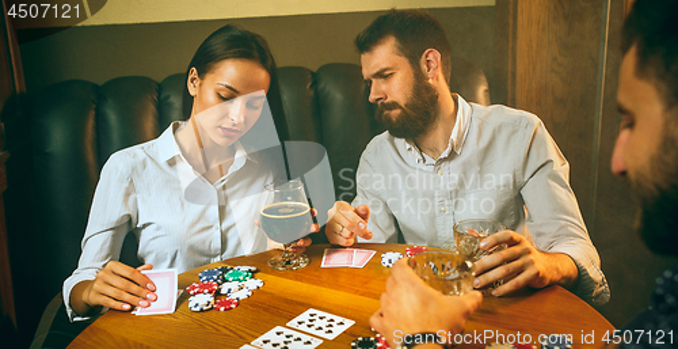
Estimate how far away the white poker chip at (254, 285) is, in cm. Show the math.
Endpoints: (244, 286), (263, 281)
True size ~ 5.1 cm
Apparent size = sqrt((263 - 244)**2 + (286 - 281)**2) = 20 px
Focal length ~ 400 px
Distance = focal length * true size / apparent size = 400 * 5.1 / 20 = 102.0 cm
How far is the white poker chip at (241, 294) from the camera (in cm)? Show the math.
Endpoints: (229, 298), (250, 290)
True size ~ 5.5 cm
Apparent size = sqrt((250 - 229)**2 + (298 - 290)**2) = 22 px
Distance = focal length * true size / apparent size = 400 * 5.5 / 22 = 100.0 cm
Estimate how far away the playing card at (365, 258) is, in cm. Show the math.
Endpoints: (353, 252), (376, 252)
True size ~ 6.5 cm
Apparent size = 376 - 353 = 23 px
Distance = focal length * true size / apparent size = 400 * 6.5 / 23 = 113.0 cm
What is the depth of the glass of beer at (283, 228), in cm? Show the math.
Endpoints: (282, 181), (291, 270)
True size ~ 25.1 cm
Apparent size = sqrt((291 - 282)**2 + (270 - 181)**2) = 89 px
Distance = focal length * true size / apparent size = 400 * 25.1 / 89 = 112.8 cm
